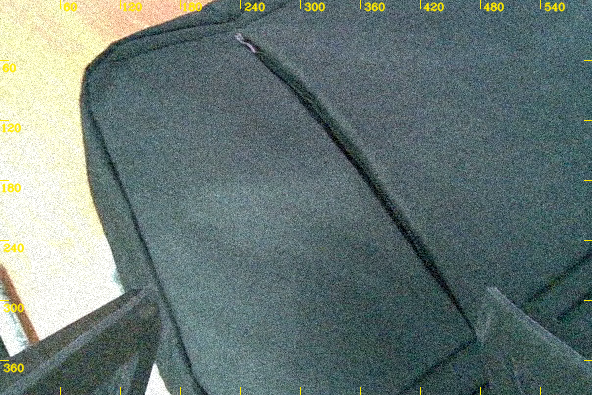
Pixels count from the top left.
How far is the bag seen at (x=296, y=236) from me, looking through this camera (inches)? 6.7
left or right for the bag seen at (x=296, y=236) left
